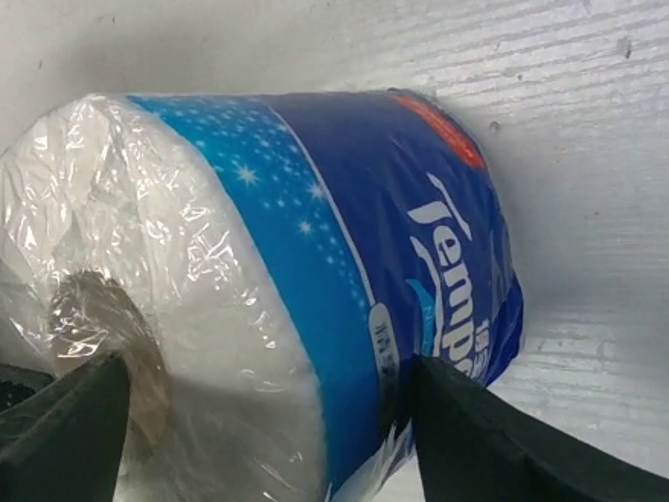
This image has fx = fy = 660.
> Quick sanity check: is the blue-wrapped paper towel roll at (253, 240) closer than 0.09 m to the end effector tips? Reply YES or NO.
YES.
